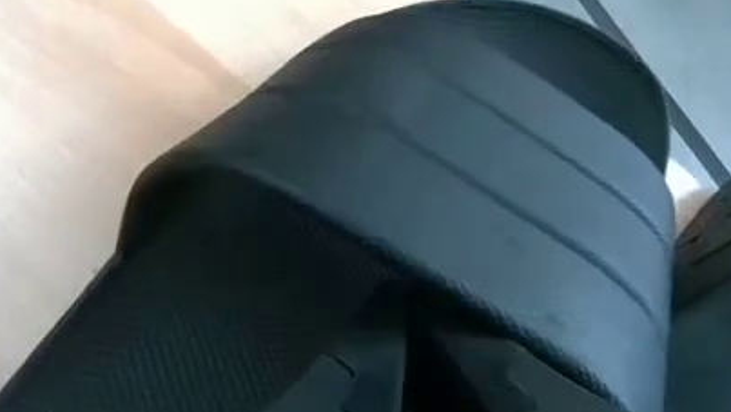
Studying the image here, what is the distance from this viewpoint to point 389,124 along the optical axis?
0.11 metres

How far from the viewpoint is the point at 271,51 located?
0.18 meters

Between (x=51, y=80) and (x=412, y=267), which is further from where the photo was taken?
(x=51, y=80)

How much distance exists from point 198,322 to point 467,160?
58 mm

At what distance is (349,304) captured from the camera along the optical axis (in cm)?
10.5

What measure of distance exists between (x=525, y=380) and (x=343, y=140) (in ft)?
0.19

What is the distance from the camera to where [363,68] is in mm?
127

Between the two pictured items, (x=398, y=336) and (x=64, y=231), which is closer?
(x=398, y=336)

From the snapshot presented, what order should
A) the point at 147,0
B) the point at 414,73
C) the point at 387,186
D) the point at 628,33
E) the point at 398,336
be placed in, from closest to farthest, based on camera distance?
the point at 398,336
the point at 387,186
the point at 414,73
the point at 147,0
the point at 628,33

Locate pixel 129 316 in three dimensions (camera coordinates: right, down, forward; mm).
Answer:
(-43, 20, 106)

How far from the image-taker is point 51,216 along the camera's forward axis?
5.41 inches

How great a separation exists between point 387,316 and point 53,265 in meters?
0.09

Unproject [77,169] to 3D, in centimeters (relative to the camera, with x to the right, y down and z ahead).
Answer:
(-7.1, -0.9, 14.4)

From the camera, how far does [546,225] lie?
0.10m

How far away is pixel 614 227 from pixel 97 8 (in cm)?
14.7

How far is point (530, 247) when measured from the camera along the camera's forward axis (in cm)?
10.1

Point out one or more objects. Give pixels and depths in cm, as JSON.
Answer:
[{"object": "black slide", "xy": [454, 184], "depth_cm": 10.7}]

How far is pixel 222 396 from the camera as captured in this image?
10.0 centimetres
